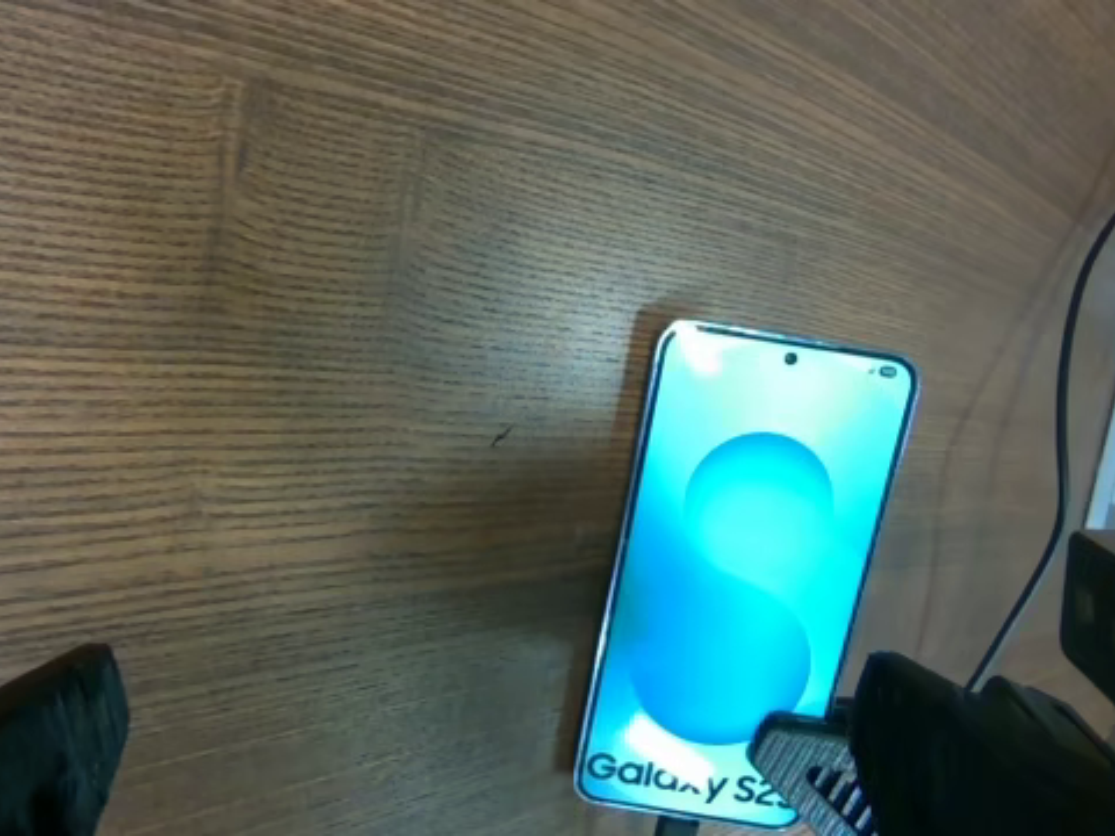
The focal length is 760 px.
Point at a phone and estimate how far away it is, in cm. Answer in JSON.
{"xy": [774, 409], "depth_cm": 19.8}
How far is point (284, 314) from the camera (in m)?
0.144
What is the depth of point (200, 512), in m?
0.145
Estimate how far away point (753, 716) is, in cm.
21.7
